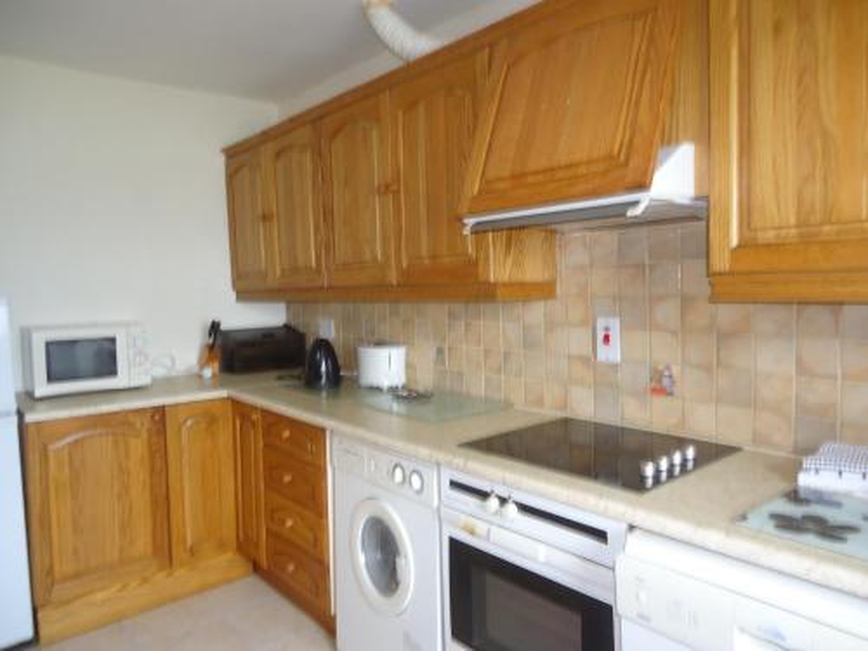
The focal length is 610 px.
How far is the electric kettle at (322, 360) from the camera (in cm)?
262.3
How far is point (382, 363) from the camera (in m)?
2.488
